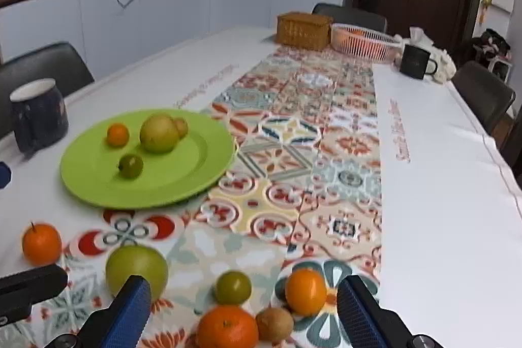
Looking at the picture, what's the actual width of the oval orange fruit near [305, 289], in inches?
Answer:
1.2
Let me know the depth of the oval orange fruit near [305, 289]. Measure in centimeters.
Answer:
22.2
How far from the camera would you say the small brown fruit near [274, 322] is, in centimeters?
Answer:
20.4
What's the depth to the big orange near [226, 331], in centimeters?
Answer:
18.7
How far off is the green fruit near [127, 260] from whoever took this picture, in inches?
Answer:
8.3
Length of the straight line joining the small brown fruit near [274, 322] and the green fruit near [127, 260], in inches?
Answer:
4.4
